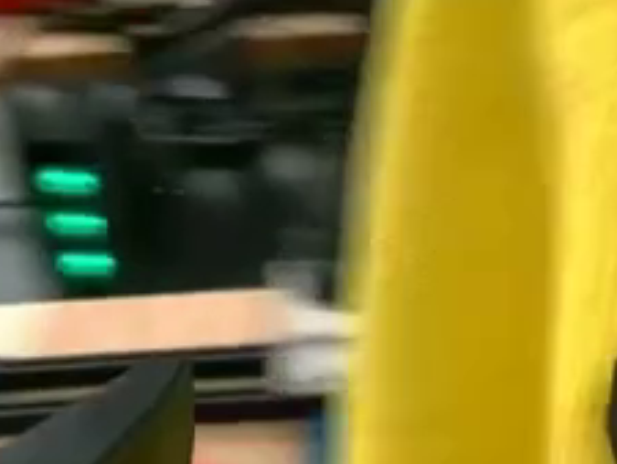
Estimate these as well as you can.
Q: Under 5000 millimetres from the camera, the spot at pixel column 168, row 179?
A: Yes.
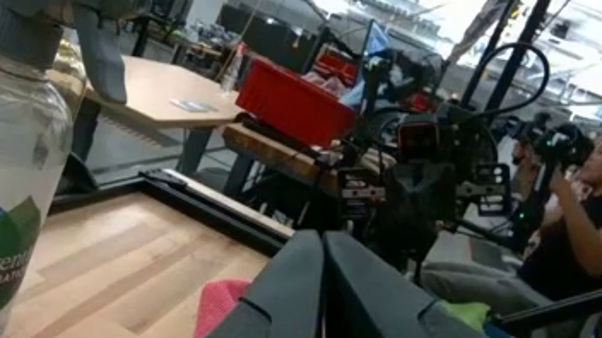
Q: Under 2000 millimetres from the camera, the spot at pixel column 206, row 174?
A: No.
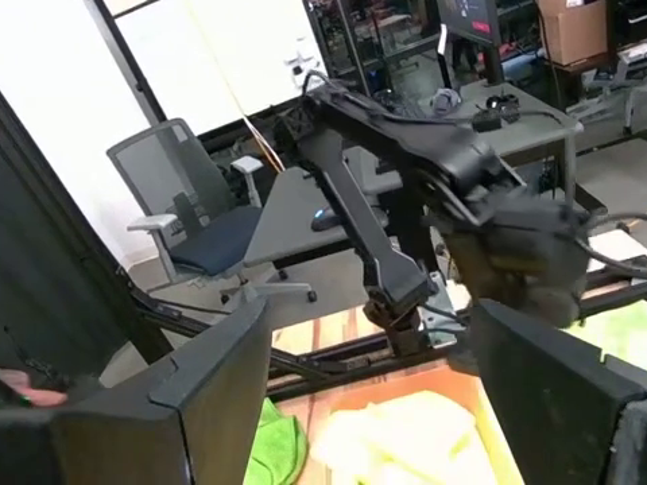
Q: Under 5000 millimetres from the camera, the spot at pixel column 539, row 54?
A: Yes.
